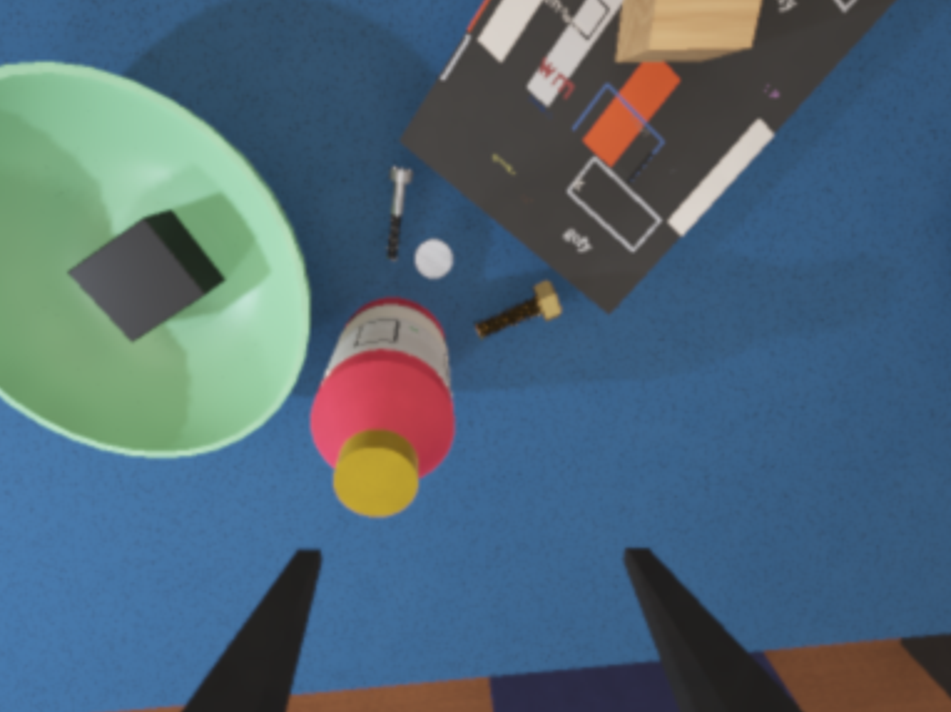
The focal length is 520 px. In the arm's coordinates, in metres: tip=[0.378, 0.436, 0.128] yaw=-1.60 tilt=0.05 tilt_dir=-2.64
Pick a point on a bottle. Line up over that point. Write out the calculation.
Bottle: at (384, 407)
Where the gripper would land: (449, 353)
Offset right in the picture ≈ -0.029 m
Offset up in the picture ≈ 0.022 m, ignoring height (the point only appears below the landing spot because of the viewpoint)
Picture right, in the arm's axes = (cos(yaw), sin(yaw)) = (cos(-1.60), sin(-1.60)) = (-0.029, -1.000)
Picture up, in the arm's axes = (-sin(yaw), cos(yaw)) = (1.000, -0.029)
Move = offset right · picture right + offset up · picture up = -0.029 · (-0.029, -1.000) + 0.022 · (1.000, -0.029) = (0.023, 0.028) m
Goal = tip + move = (0.378, 0.436) + (0.023, 0.028) = (0.401, 0.464) m
Length of the move = √(0.023² + 0.028²) = 0.036 m
Lined up before moving (within 0.02 m)? 0.036 ≥ 0.02, so no
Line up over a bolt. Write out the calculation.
Bolt: at (524, 309)
Where the gripper would land: (449, 353)
Offset right in the picture ≈ 0.040 m
Offset up in the picture ≈ 0.029 m
Picture right, in the arm's axes = (cos(yaw), sin(yaw)) = (cos(-1.60), sin(-1.60)) = (-0.029, -1.000)
Picture up, in the arm's axes = (-sin(yaw), cos(yaw)) = (1.000, -0.029)
Move = offset right · picture right + offset up · picture up = 0.040 · (-0.029, -1.000) + 0.029 · (1.000, -0.029) = (0.028, -0.041) m
Goal = tip + move = (0.378, 0.436) + (0.028, -0.041) = (0.406, 0.395) m
Length of the move = √(0.028² + (-0.041)²) = 0.050 m
Lined up before moving (within 0.02 m)? 0.050 ≥ 0.02, so no
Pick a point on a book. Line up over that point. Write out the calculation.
Book: at (628, 128)
Where the gripper would land: (449, 353)
Offset right in the picture ≈ 0.077 m
Offset up in the picture ≈ 0.113 m
Picture right, in the arm's axes = (cos(yaw), sin(yaw)) = (cos(-1.60), sin(-1.60)) = (-0.029, -1.000)
Picture up, in the arm's axes = (-sin(yaw), cos(yaw)) = (1.000, -0.029)
Move = offset right · picture right + offset up · picture up = 0.077 · (-0.029, -1.000) + 0.113 · (1.000, -0.029) = (0.111, -0.080) m
Goal = tip + move = (0.378, 0.436) + (0.111, -0.080) = (0.489, 0.356) m
Length of the move = √(0.111² + (-0.080)²) = 0.137 m
Lined up before moving (within 0.02 m)? 0.137 ≥ 0.02, so no
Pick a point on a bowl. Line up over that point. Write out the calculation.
Bowl: at (56, 197)
Where the gripper would land: (449, 353)
Offset right in the picture ≈ -0.187 m
Offset up in the picture ≈ 0.086 m
Picture right, in the arm's axes = (cos(yaw), sin(yaw)) = (cos(-1.60), sin(-1.60)) = (-0.029, -1.000)
Picture up, in the arm's axes = (-sin(yaw), cos(yaw)) = (1.000, -0.029)
Move = offset right · picture right + offset up · picture up = -0.187 · (-0.029, -1.000) + 0.086 · (1.000, -0.029) = (0.091, 0.185) m
Goal = tip + move = (0.378, 0.436) + (0.091, 0.185) = (0.469, 0.621) m
Length of the move = √(0.091² + 0.185²) = 0.206 m
Lined up before moving (within 0.02 m)? 0.206 ≥ 0.02, so no
